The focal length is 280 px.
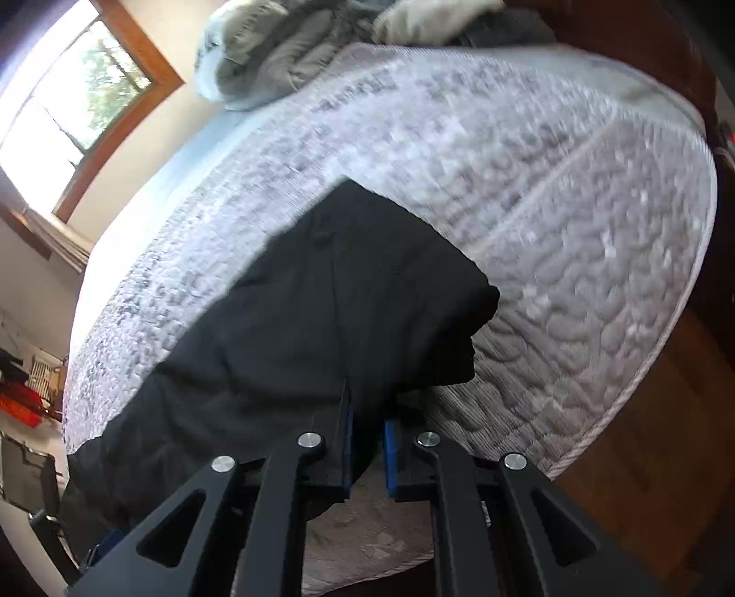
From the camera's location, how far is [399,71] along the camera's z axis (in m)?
0.407

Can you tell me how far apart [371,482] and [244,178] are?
47.1cm

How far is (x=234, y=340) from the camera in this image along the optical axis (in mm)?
217

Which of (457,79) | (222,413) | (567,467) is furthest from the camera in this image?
(457,79)

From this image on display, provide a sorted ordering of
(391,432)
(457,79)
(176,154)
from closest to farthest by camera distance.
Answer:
(391,432)
(457,79)
(176,154)

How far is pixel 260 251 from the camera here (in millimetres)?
265

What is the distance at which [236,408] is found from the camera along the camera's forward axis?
0.192m

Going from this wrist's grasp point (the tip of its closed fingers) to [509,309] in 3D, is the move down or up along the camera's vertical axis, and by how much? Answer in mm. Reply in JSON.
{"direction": "up", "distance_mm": 39}

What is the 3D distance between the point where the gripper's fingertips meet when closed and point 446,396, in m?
0.059

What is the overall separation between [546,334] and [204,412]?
0.870 feet

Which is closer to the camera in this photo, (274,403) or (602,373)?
(602,373)

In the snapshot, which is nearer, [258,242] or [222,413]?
[222,413]

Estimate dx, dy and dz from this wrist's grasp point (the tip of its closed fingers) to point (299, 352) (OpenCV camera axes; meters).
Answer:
(-0.048, -0.009, 0.059)

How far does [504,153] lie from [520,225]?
9.0 centimetres

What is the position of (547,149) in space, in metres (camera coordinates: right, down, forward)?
(0.178, -0.160, 0.201)

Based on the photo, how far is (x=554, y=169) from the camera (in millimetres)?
192

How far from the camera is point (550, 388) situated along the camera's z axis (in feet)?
0.454

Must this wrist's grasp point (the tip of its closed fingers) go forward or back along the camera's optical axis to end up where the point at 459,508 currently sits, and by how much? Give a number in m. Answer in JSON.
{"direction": "back", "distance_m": 0.079}

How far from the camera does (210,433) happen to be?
19.0 cm

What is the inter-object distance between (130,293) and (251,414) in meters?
0.530

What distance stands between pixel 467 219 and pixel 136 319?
0.517 meters

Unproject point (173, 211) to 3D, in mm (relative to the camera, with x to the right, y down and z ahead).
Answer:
(-498, -260, 568)

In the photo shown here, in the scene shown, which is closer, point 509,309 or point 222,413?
point 509,309

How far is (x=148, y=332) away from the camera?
12.78 inches

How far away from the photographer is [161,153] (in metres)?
1.256

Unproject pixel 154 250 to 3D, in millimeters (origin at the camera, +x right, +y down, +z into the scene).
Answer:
(-490, -145, 503)

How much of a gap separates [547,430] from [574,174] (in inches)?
8.59
